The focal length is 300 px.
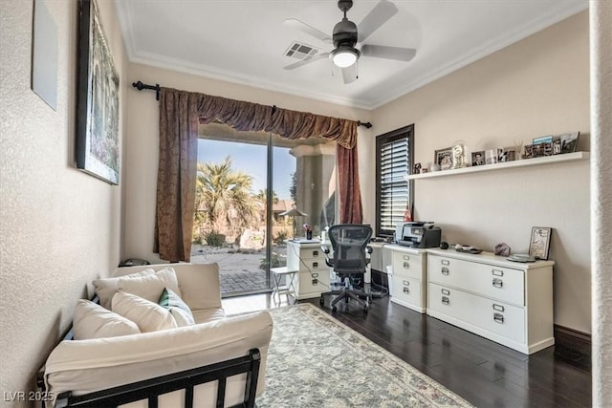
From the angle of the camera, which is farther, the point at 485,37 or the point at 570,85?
the point at 485,37

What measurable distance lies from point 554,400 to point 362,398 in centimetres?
121

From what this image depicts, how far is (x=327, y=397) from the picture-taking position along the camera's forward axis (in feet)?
6.21

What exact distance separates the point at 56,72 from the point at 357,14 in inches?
96.1

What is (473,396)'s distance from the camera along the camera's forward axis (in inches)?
75.4

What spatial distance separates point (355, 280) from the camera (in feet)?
15.1

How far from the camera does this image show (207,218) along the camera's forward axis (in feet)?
13.1

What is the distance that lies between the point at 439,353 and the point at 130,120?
3.99 metres

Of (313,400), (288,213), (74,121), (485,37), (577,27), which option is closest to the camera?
(74,121)

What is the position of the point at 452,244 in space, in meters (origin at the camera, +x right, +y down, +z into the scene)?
(1.79, 0.49, 3.61)

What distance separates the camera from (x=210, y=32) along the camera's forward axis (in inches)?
119

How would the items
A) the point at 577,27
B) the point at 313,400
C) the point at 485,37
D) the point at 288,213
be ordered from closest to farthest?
the point at 313,400 → the point at 577,27 → the point at 485,37 → the point at 288,213

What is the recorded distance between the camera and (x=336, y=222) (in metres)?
4.82

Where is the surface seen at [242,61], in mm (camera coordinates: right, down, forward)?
(-779, -1746, 3637)

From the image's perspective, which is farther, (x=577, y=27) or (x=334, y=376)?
(x=577, y=27)

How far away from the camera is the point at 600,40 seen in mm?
347

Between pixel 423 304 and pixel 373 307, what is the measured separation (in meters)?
0.58

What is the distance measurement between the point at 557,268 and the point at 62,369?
3.49 metres

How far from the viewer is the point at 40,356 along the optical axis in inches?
41.5

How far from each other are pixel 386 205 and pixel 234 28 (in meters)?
3.22

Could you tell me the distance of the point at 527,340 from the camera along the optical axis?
246cm

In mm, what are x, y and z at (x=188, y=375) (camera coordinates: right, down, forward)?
(-383, 560, 971)

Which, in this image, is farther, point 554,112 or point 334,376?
point 554,112
